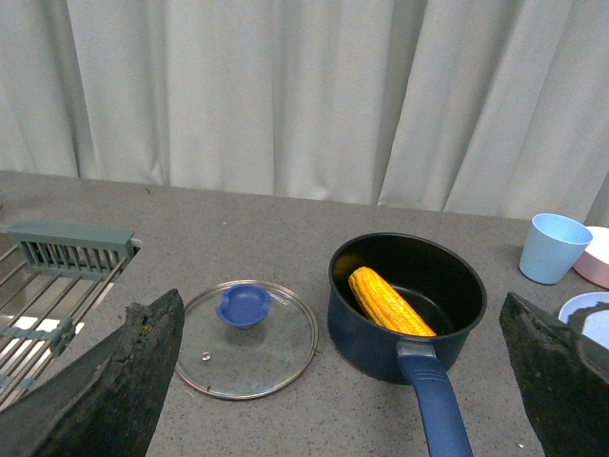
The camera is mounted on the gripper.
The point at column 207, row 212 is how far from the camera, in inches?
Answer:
That's 26.1 in.
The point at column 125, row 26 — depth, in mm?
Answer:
Approximately 584 mm.
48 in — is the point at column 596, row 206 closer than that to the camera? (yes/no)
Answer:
Yes.
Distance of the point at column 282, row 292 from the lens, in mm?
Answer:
Approximately 500 mm.
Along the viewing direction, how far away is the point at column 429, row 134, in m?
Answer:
It's about 0.626 m away.
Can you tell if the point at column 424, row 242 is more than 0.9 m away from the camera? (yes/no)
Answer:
No.
